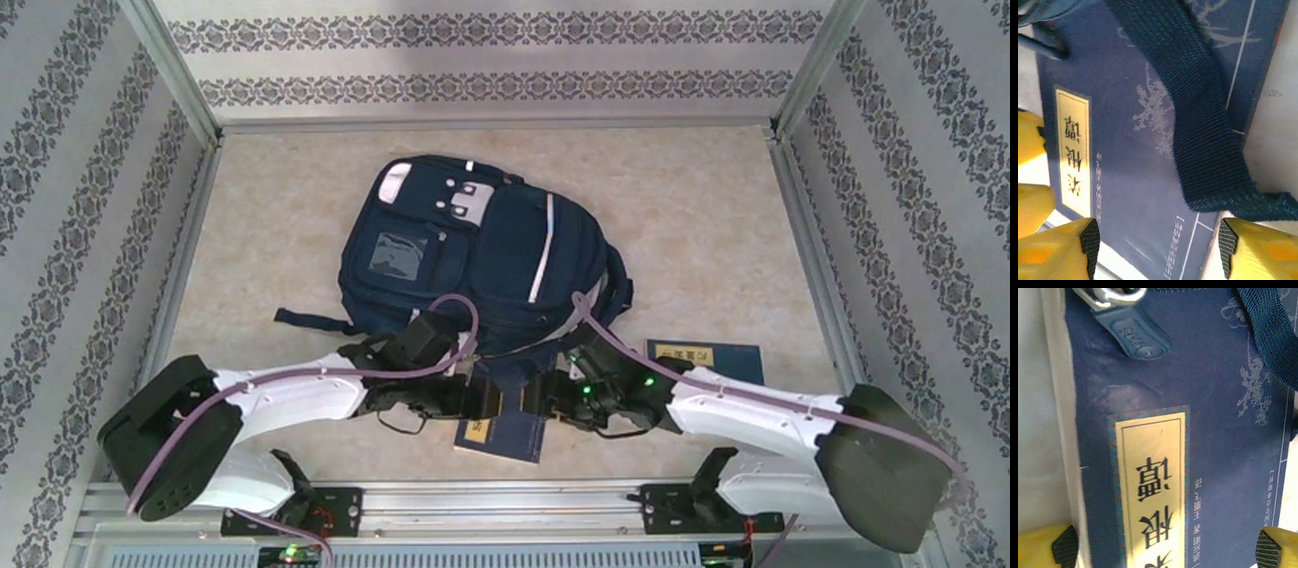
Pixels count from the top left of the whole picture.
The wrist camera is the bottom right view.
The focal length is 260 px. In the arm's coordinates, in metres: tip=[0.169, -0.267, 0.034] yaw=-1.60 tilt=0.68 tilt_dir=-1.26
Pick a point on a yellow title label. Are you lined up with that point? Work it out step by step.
Yellow title label: at (1152, 501)
Where the gripper would land if lowered straight down: (1146, 522)
Gap right in the image: about 0.003 m
Gap up in the image: about 0.009 m
Image right, in the arm's axes = (cos(yaw), sin(yaw)) = (cos(-1.60), sin(-1.60)) = (-0.029, -1.000)
Image up, in the arm's axes = (-sin(yaw), cos(yaw)) = (1.000, -0.029)
Move = gap right * image right + gap up * image up = 0.003 * (-0.029, -1.000) + 0.009 * (1.000, -0.029) = (0.009, -0.003) m
Goal = tip + move = (0.169, -0.267) + (0.009, -0.003) = (0.178, -0.270) m
Distance to move = sqrt(0.009^2 + (-0.003)^2) = 0.009 m
Lined up (within 0.02 m)? 0.009 < 0.02, so yes
